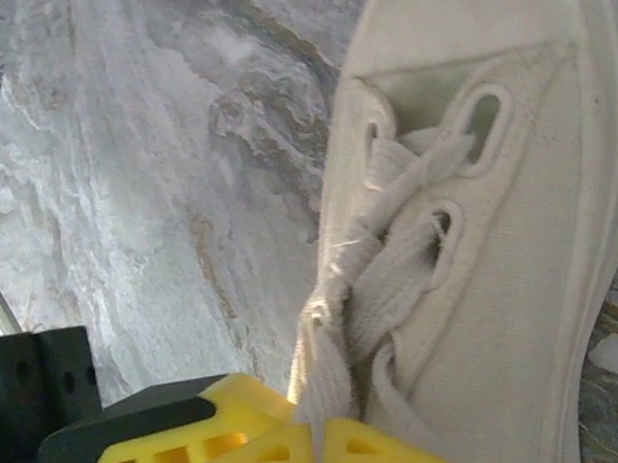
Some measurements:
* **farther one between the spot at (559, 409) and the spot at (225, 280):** the spot at (225, 280)
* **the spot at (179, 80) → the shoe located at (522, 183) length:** 0.234 m
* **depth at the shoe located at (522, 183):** 0.136 m
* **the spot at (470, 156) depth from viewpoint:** 0.142 m
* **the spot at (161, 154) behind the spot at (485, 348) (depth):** 0.195 m
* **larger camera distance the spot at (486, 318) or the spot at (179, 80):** the spot at (179, 80)
